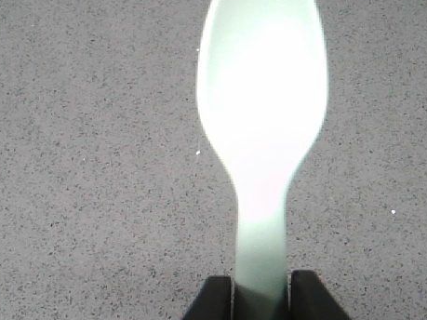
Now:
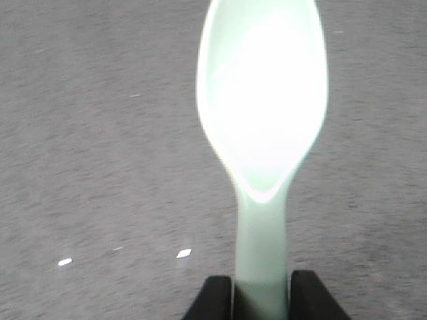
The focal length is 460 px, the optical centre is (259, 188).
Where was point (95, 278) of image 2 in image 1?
[426, 239]
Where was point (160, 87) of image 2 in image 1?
out of view
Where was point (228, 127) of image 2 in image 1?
moved
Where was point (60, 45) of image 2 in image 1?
[412, 13]
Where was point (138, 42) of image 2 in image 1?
out of view
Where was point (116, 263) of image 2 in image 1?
out of view
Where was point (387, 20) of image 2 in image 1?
out of view
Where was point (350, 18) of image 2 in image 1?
out of view
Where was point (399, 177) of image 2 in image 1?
out of view
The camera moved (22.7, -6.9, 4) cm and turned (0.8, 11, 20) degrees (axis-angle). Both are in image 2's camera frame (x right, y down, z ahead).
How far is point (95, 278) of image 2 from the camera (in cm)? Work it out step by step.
In image 1: (426, 239)
Lens distortion: small
With the camera's turn undone = (426, 239) rotated by (-0.8, -11, -20) degrees = (341, 200)
Disparity in x = 341 - 95 = 246 px
Pixels from centre = 341 - 259 = 82 px
Depth = (focal length * move right - pixels from centre * move ahead) / disparity = (460 * 22.7 - 82 * 4) / 246 = (10442 - 328) / 246 = 10114 / 246 = 41.1 cm
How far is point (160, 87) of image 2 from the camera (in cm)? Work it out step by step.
In image 1: out of view, so can't triangulate
Depth ~ 51.9 cm
